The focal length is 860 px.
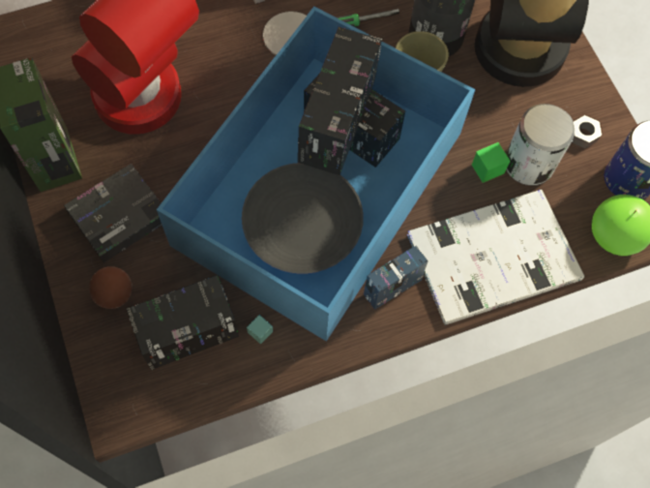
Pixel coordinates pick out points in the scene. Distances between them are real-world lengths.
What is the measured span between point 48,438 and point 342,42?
61.4 centimetres

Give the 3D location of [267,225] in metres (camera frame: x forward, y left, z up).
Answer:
(1.215, 0.082, 0.027)

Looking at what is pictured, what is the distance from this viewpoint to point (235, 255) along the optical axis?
1.08 metres

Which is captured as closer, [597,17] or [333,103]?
[333,103]

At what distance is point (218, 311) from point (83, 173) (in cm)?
32.7

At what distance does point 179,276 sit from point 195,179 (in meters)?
0.14

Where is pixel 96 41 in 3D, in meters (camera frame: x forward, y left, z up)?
(1.067, 0.286, 0.253)

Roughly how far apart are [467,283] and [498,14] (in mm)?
387

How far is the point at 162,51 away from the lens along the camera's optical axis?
1064 mm

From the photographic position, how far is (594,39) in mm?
2316

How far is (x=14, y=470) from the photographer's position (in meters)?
1.84

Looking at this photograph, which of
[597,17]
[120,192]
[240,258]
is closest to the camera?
[240,258]

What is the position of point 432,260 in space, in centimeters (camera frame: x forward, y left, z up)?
(119.6, -15.0, -2.4)

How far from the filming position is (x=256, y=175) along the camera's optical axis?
125.1cm

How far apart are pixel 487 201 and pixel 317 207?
0.25 metres

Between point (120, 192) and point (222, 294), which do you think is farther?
point (120, 192)

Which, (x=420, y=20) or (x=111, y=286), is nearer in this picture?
(x=111, y=286)

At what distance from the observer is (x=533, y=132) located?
1167mm

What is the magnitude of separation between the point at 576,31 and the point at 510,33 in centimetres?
9.2

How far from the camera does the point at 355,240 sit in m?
1.18

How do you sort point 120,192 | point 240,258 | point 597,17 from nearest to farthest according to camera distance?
point 240,258, point 120,192, point 597,17

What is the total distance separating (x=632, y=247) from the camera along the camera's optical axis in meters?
1.17

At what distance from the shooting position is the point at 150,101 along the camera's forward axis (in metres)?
1.26
